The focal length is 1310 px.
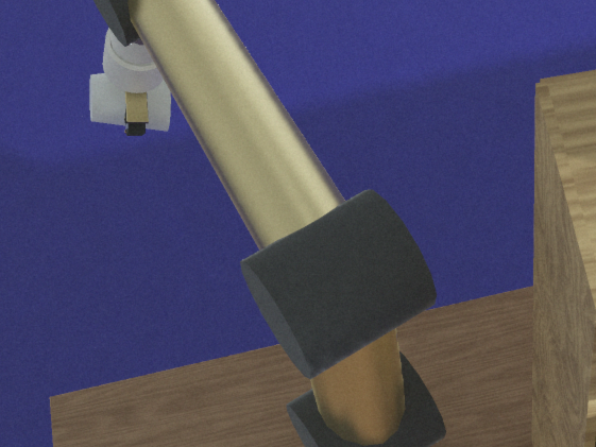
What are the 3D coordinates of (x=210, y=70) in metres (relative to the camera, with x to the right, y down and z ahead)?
(-0.072, -0.127, 1.089)

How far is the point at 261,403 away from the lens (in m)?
1.42

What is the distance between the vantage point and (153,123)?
1.48m

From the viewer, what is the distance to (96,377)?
2.35 metres

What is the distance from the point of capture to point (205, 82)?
1.08m

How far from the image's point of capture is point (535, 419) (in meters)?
1.26

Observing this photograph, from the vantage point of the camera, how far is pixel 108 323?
7.919 feet

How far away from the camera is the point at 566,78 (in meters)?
0.87

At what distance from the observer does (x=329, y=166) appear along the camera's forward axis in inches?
100.03

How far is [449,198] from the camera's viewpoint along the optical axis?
2.46m
